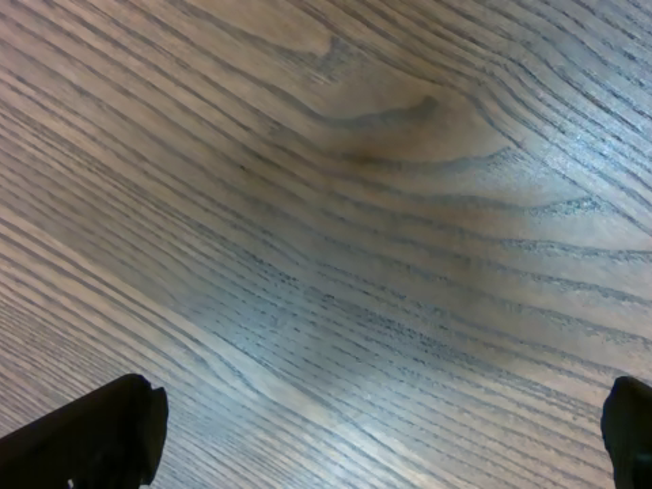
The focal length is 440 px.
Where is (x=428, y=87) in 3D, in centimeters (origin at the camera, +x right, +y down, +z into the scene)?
(3.2, -4.9, 13.5)

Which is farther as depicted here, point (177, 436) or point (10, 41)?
point (177, 436)

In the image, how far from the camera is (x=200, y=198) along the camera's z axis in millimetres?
164

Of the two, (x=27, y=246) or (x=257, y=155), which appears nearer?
(x=257, y=155)

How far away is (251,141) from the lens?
0.503 ft

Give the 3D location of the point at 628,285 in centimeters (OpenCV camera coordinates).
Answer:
(10.2, 1.4, 13.9)

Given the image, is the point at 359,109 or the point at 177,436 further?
the point at 177,436

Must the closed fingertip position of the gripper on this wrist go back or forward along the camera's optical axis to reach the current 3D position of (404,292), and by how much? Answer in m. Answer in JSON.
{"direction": "forward", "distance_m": 0.062}

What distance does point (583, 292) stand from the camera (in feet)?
0.470

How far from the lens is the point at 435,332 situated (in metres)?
0.159

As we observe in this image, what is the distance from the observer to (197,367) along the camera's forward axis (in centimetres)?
18.7

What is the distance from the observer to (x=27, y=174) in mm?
177

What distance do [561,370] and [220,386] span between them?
0.440 ft

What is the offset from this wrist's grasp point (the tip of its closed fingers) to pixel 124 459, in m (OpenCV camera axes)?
(-0.047, 0.007, -0.007)

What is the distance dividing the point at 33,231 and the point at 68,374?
0.065 m

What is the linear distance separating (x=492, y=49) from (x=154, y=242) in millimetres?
136

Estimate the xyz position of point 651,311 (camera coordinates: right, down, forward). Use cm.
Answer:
(11.1, 2.3, 14.0)

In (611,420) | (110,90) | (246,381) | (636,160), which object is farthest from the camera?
(246,381)

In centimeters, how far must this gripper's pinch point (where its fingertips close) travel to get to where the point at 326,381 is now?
8.3

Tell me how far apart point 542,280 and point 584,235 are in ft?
0.066

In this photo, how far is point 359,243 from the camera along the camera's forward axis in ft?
0.510

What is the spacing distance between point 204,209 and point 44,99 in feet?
0.226

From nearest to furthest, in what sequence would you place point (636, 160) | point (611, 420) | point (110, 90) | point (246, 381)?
point (611, 420)
point (636, 160)
point (110, 90)
point (246, 381)

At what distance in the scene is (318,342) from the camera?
0.560 ft

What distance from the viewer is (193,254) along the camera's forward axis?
171 mm

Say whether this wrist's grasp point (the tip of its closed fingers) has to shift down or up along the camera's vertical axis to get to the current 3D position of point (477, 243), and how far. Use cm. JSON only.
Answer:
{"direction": "up", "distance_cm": 3.4}

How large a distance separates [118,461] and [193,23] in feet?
0.417
